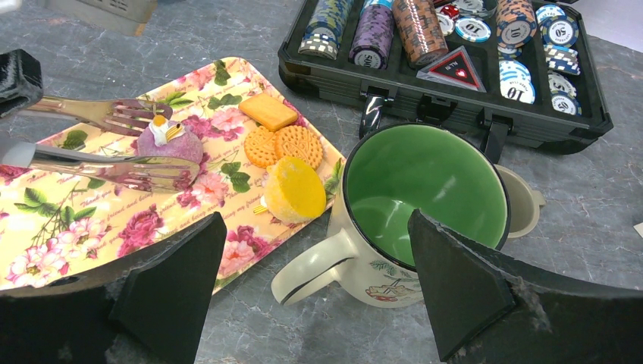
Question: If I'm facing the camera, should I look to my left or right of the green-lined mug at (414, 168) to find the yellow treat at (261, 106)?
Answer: Right.

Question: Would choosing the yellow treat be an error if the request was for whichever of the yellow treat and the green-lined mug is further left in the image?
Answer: No.

